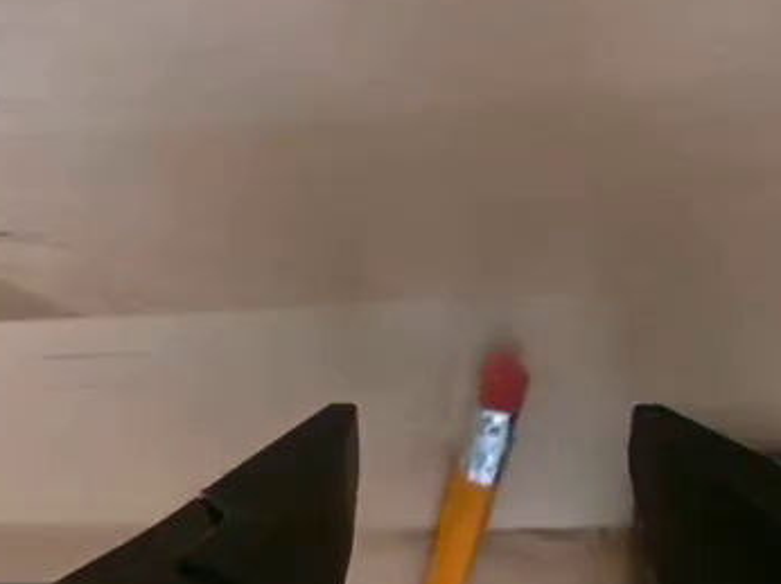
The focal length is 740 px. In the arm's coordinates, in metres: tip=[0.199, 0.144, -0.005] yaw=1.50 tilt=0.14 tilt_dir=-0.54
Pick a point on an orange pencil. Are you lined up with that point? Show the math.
Orange pencil: pixel (470, 510)
Spot straight below the gripper: (503, 381)
Offset right in the image ≈ -0.005 m
Offset up in the image ≈ -0.026 m
Image right, in the arm's axes = (cos(yaw), sin(yaw)) = (cos(1.50), sin(1.50)) = (0.071, 0.997)
Image up, in the arm's axes = (-sin(yaw), cos(yaw)) = (-0.997, 0.071)
Move = offset right × image right + offset up × image up = -0.005 × (0.071, 0.997) + (-0.026) × (-0.997, 0.071) = (0.026, -0.007) m
Goal = tip + move = (0.199, 0.144) + (0.026, -0.007) = (0.225, 0.137) m
Length of the move = √(0.026² + (-0.007)²) = 0.027 m
Lined up (within 0.02 m)? 0.027 ≥ 0.02, so no
